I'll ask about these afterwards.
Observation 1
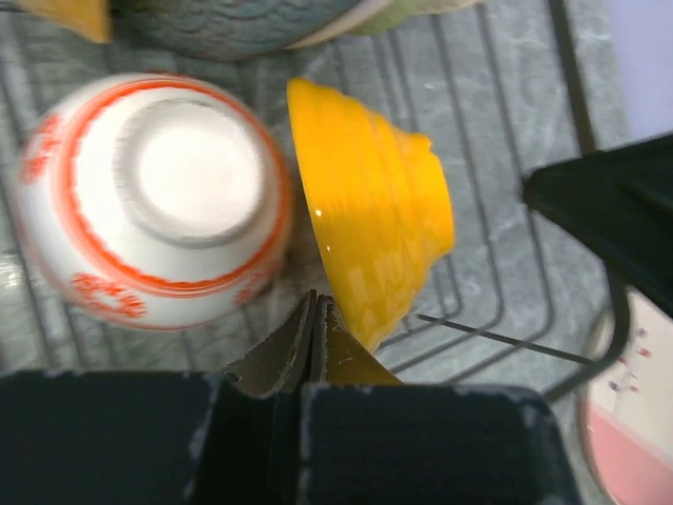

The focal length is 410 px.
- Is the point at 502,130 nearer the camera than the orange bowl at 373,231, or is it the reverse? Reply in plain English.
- It's the orange bowl at 373,231.
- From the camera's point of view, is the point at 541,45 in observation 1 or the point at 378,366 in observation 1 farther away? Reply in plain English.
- The point at 541,45 in observation 1 is the farther one.
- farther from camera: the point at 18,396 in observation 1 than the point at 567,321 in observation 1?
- no
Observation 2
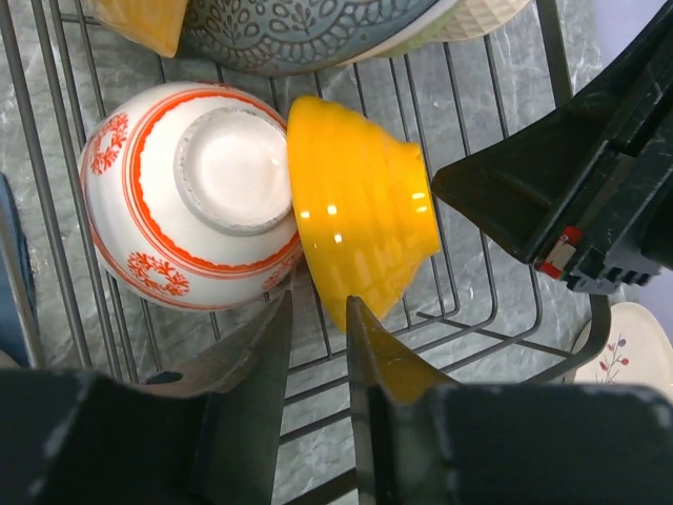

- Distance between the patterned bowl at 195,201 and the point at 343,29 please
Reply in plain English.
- Estimated: 3.3 inches.
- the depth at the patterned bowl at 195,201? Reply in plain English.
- It's 6.0 inches away.
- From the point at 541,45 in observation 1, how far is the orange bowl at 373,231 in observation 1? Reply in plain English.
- ~13.2 inches
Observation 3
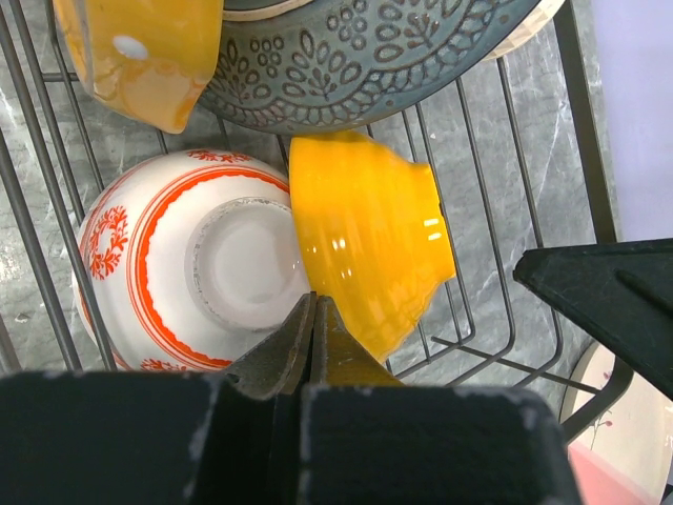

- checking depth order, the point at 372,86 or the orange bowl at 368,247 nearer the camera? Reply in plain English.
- Looks like the point at 372,86.
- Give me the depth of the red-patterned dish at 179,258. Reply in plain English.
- 5.2 inches, roughly.
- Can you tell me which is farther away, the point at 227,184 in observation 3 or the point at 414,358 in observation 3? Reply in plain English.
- Looks like the point at 414,358 in observation 3.
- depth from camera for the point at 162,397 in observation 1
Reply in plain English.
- Around 1.3 inches.
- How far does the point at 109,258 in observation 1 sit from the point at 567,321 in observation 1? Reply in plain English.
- It comes to 14.1 inches.
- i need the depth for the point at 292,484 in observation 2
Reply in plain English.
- 9.8 inches, roughly.
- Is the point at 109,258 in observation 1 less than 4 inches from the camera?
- no
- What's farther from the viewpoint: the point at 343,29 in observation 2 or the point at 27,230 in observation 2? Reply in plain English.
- the point at 27,230 in observation 2
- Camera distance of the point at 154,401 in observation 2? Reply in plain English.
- Roughly 1.6 inches.
